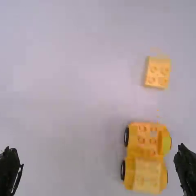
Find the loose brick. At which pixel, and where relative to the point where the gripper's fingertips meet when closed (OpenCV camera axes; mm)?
(158, 72), offset (87, -71, 133)

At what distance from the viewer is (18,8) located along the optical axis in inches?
10.44

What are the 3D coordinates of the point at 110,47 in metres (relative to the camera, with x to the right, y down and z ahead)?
(0.019, -0.080, 0.253)

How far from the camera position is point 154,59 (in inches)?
9.52

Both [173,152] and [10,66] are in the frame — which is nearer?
[173,152]

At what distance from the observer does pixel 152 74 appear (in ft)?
0.749

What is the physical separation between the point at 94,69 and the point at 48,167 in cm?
17.1

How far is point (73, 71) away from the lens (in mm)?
254

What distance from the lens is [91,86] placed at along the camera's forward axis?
251 millimetres

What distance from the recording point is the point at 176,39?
248 millimetres

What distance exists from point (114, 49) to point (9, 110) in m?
0.196

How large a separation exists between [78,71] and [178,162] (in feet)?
0.640

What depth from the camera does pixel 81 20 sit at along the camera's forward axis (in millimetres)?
258

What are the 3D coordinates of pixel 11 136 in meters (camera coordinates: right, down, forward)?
(-0.140, 0.062, 0.253)

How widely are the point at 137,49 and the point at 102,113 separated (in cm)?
11.3

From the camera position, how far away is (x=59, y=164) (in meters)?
0.246
